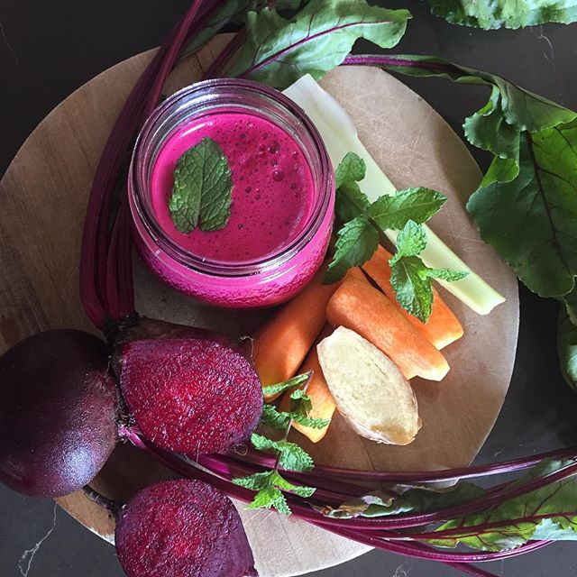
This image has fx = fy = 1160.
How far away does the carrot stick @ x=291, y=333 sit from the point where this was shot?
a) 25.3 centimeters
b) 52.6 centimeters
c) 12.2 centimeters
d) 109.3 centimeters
b) 52.6 centimeters
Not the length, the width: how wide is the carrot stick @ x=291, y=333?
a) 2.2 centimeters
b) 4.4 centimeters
a) 2.2 centimeters
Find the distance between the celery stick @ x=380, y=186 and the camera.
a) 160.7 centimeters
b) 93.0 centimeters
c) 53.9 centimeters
c) 53.9 centimeters
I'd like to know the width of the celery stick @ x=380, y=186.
2.2 centimeters
